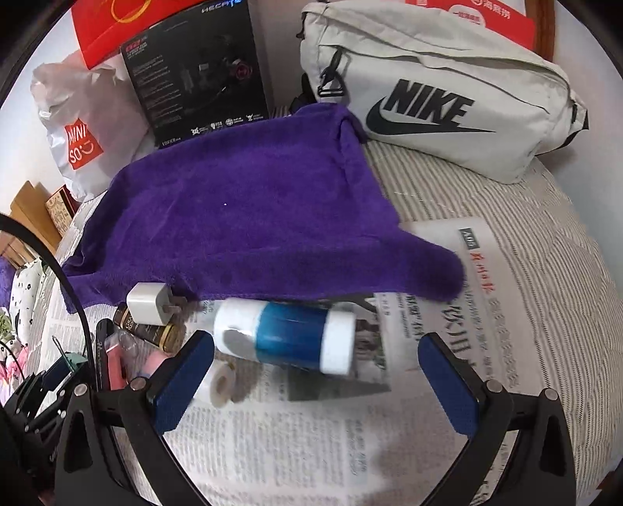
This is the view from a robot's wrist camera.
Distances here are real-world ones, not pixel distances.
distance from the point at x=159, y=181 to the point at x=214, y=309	9 inches.
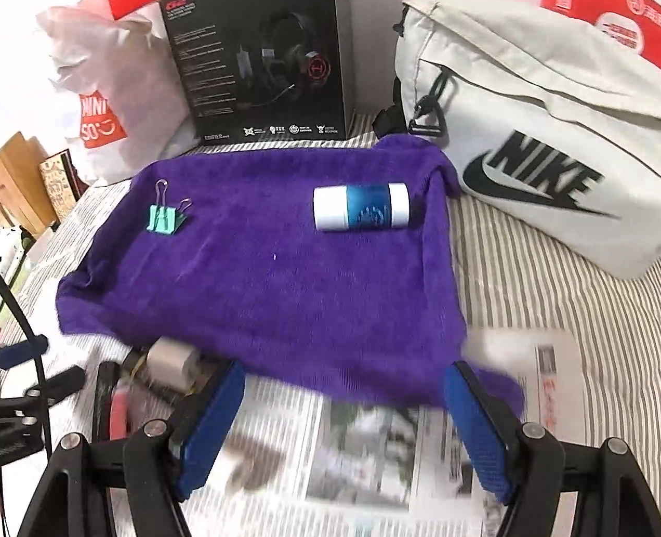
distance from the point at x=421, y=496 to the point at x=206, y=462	5 inches.
